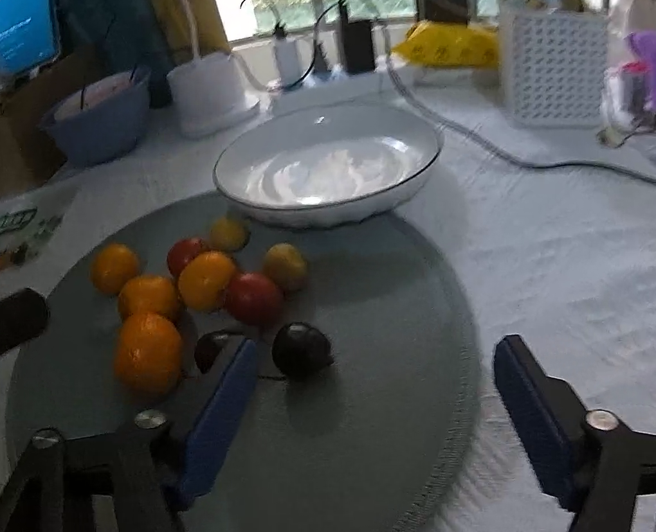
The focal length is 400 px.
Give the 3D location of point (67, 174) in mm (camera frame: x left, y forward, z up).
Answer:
(349, 433, 111)

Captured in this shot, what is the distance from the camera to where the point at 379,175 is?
291 mm

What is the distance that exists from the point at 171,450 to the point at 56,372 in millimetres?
210

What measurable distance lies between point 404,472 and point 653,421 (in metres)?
0.120

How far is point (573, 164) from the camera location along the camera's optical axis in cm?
26.7

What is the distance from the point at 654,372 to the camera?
142 mm

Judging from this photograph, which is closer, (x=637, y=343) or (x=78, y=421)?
(x=637, y=343)

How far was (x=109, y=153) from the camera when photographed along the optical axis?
41.5 cm

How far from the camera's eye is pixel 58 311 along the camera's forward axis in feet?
0.833

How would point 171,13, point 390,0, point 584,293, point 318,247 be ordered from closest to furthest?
point 584,293 < point 318,247 < point 171,13 < point 390,0

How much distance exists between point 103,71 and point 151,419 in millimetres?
650

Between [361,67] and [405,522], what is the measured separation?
440mm

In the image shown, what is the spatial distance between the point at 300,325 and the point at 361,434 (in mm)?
57

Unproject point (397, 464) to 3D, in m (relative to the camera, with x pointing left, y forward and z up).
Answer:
(-0.027, 0.151, -0.084)

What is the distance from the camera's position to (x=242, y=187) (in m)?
0.297

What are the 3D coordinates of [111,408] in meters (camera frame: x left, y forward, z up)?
(0.124, 0.191, -0.082)

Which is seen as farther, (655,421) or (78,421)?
(78,421)

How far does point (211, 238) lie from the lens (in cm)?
25.8

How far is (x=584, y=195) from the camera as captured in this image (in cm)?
24.1

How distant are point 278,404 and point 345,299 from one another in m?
0.070

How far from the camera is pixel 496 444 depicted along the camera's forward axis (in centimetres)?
14.7

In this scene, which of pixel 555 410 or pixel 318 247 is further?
pixel 318 247

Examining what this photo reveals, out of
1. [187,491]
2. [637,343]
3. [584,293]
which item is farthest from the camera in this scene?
[584,293]
